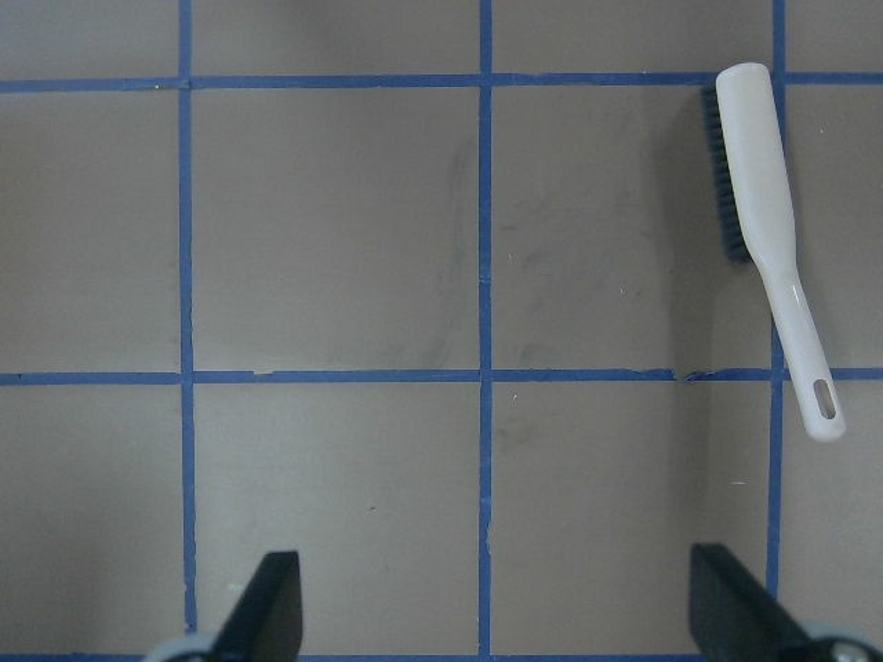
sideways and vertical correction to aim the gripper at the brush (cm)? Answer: right by 21.5 / up by 11.8
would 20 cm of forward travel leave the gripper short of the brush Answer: yes
